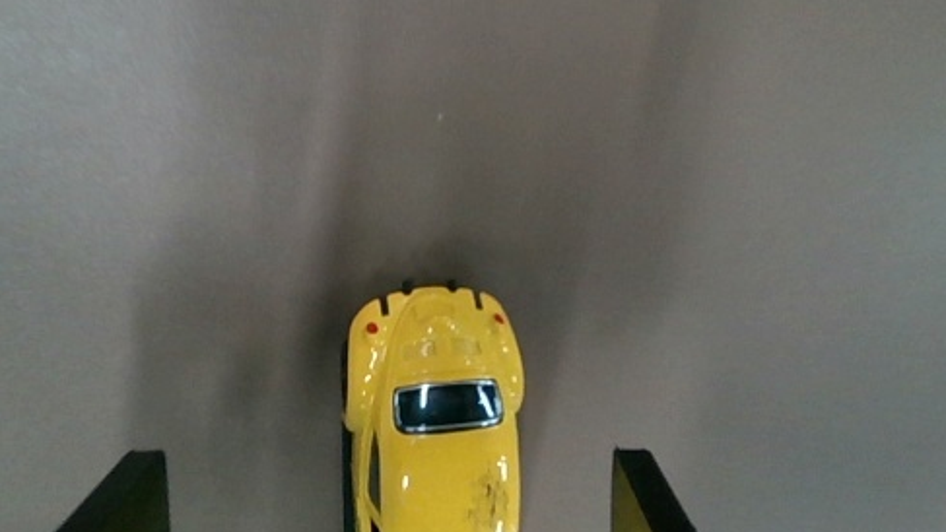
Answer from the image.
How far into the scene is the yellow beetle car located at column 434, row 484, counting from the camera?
Roughly 6.6 inches.
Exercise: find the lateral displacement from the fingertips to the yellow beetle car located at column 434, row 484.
0.4 inches to the right.
